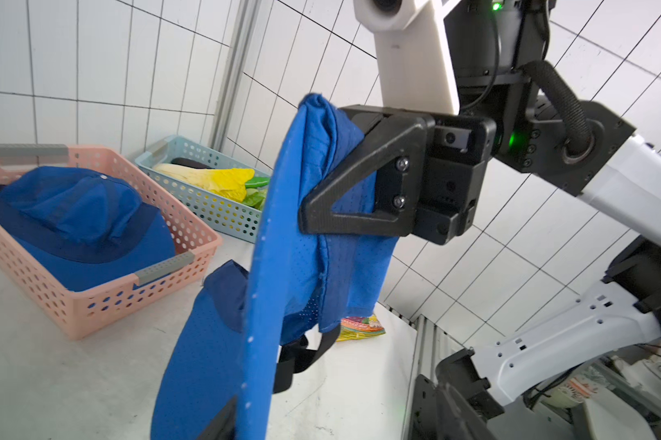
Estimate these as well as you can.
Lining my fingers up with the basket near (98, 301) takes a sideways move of 26.4 cm to the left.
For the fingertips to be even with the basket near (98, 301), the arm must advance 18.9 cm.
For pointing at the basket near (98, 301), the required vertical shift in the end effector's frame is down.
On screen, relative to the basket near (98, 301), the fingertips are lower.
